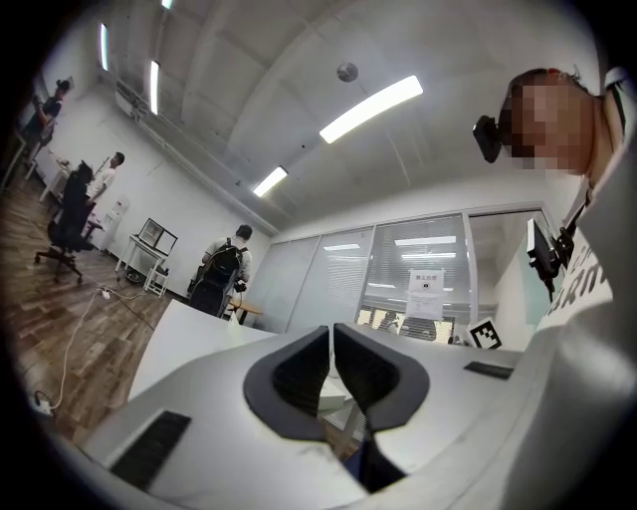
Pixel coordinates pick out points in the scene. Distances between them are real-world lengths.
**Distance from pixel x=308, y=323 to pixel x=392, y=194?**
about 2.29 m

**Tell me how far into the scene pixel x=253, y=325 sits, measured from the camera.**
about 2.63 m

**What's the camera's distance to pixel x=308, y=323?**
about 1.88 m

